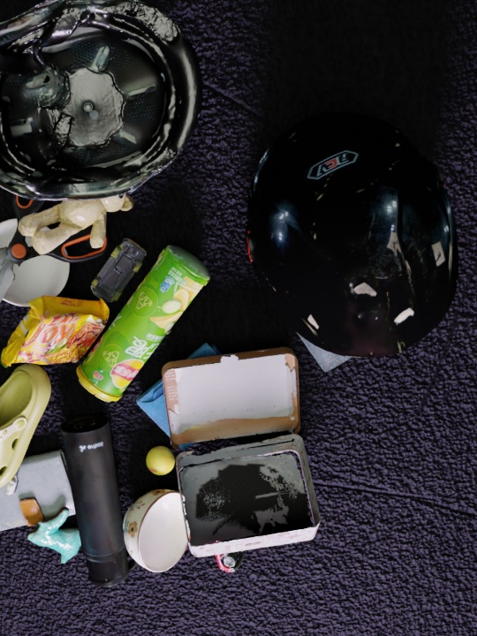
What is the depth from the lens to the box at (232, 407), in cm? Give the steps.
Edges: (226, 355), (255, 549)
Actual span parallel to the image plane ≈ 26.1 cm
Apparent span = √((255 − 226)² + (549 − 355)²) = 196 px
Focal length ≈ 810 px
Depth = focal length × actual span ÷ apparent span = 810 × 26.1 ÷ 196 = 107.9 cm
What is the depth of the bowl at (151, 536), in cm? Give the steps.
Edges: (156, 489), (156, 572)
Actual span parallel to the image plane ≈ 11.7 cm
Apparent span = 572 − 489 = 83 px
Depth = focal length × actual span ÷ apparent span = 810 × 11.7 ÷ 83 = 114.2 cm
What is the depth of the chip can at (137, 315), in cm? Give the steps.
Edges: (193, 255), (90, 393)
Actual span parallel to the image plane ≈ 22.7 cm
Apparent span = √((193 − 90)² + (393 − 255)²) = 172 px
Depth = focal length × actual span ÷ apparent span = 810 × 22.7 ÷ 172 = 106.9 cm
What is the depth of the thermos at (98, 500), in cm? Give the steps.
Edges: (83, 415), (107, 587)
Actual span parallel to the image plane ≈ 24.7 cm
Apparent span = √((107 − 83)² + (587 − 415)²) = 174 px
Depth = focal length × actual span ÷ apparent span = 810 × 24.7 ÷ 174 = 115.0 cm
